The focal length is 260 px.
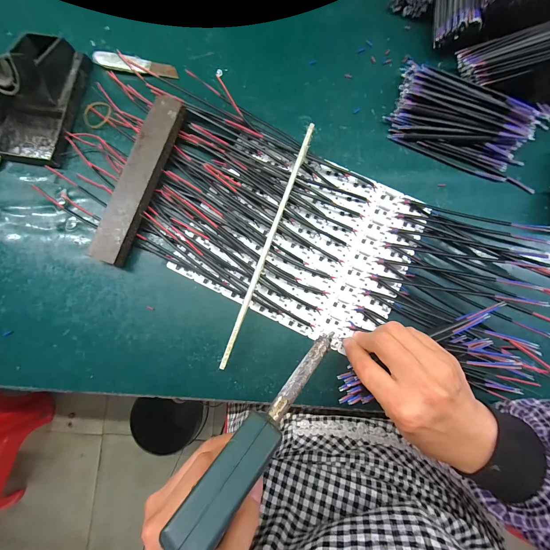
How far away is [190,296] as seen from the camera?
0.287 m

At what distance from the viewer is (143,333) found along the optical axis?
279mm

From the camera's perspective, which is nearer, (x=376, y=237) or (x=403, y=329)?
(x=403, y=329)

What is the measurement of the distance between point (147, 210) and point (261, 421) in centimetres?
25.0

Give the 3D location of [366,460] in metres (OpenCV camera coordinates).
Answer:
(0.097, 0.196, 0.271)

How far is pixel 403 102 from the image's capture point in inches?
12.12

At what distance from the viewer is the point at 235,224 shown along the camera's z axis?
290 millimetres

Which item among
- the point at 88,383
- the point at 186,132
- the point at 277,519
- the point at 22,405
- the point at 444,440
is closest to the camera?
the point at 444,440

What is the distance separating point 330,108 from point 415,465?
42.3 centimetres

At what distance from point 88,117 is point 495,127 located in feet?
1.589

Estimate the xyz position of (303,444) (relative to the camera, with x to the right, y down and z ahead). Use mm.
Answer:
(32, 194, 293)

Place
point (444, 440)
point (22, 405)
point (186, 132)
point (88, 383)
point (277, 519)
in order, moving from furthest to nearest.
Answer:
point (22, 405) → point (186, 132) → point (88, 383) → point (277, 519) → point (444, 440)

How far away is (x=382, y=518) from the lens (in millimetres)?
198

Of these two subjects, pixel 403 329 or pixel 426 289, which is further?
pixel 426 289

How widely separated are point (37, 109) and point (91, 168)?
0.328 feet

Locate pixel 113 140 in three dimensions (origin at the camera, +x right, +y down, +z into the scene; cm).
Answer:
(-19.6, -16.3, 31.2)

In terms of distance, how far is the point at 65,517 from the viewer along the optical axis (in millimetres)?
836

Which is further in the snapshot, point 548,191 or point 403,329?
point 548,191

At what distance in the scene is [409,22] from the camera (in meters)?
0.338

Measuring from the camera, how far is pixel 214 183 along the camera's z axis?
0.300 meters

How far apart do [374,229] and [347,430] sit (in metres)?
0.234

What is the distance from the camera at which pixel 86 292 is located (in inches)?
11.37

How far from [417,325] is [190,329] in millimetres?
242
